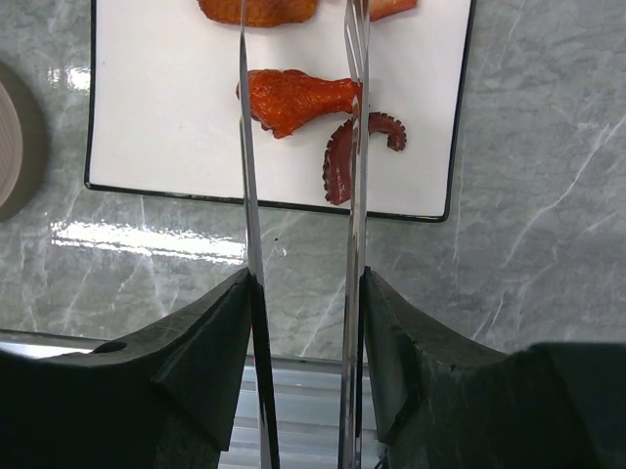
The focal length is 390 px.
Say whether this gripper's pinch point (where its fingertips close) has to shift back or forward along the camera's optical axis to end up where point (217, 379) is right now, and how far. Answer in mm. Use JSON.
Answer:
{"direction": "back", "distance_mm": 50}

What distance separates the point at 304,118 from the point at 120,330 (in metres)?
0.189

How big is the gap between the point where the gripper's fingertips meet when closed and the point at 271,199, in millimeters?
94

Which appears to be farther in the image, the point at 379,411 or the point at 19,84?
the point at 19,84

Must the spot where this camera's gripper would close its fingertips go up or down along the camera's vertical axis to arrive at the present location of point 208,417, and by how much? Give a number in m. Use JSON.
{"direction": "down", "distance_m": 0.026}

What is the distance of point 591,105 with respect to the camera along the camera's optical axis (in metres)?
0.240

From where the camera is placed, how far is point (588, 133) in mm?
243

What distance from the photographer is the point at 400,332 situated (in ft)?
0.280

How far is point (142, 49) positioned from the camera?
0.219 meters

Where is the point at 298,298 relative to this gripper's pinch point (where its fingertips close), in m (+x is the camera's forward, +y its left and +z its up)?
(0.109, 0.009, -0.026)

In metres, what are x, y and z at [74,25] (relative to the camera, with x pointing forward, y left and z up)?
(0.230, 0.149, 0.125)

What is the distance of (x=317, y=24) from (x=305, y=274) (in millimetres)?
152

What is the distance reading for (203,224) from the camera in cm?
25.0

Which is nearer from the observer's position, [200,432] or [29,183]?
[200,432]

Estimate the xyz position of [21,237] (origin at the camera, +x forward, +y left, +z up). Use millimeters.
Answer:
(250, 197, -4)

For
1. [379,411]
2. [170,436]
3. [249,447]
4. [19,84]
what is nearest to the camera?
[170,436]

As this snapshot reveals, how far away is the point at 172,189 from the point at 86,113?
0.254ft

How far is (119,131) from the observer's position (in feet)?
0.725

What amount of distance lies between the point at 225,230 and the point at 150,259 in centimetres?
5.4

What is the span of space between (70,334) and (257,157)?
180mm

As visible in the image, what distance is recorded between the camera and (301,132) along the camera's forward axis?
22.7 centimetres

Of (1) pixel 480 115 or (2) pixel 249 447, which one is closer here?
(1) pixel 480 115

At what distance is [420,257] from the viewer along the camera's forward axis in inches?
10.03

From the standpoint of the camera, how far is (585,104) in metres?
0.240

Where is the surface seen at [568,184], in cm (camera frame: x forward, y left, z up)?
(24.8, -16.1, 3.1)

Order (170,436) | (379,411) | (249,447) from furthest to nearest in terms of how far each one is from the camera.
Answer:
(249,447)
(379,411)
(170,436)

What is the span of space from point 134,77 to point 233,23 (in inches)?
2.55
